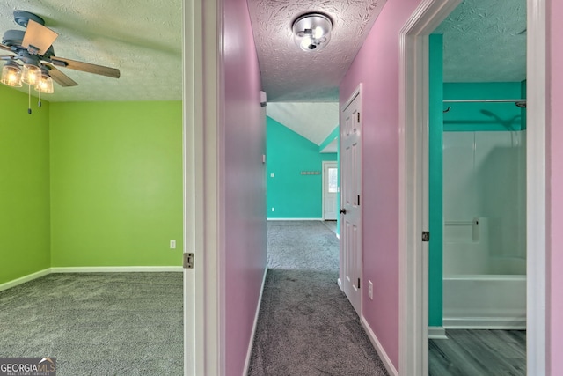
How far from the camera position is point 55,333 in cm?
195

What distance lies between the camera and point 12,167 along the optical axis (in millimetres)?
2807

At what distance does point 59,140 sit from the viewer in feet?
10.7

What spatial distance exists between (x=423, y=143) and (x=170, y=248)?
325 centimetres

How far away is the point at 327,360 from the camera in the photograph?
1.63 m

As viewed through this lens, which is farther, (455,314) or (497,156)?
(497,156)

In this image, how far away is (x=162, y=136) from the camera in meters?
3.32

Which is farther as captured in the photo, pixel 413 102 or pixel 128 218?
pixel 128 218

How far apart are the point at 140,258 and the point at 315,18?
11.4ft

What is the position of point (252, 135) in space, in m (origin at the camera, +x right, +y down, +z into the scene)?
(-0.23, -0.42, 1.97)

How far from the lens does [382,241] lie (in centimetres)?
167

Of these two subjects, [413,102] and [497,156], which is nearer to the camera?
[413,102]

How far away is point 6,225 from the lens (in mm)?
2758

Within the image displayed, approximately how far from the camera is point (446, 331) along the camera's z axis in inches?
80.0

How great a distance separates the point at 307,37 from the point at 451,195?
217 centimetres

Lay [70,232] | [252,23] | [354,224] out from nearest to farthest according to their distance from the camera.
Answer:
[252,23] < [354,224] < [70,232]

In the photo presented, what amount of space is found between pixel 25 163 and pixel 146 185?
1.32 m

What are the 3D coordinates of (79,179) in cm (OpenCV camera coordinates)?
(-271, -12, 329)

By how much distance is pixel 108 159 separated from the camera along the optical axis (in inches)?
130

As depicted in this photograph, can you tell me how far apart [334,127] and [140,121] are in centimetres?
407

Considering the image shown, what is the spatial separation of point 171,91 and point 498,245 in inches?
161

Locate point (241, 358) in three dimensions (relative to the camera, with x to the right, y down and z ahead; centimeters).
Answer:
(-23, 98, 140)

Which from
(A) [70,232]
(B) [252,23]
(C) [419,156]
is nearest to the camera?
(C) [419,156]
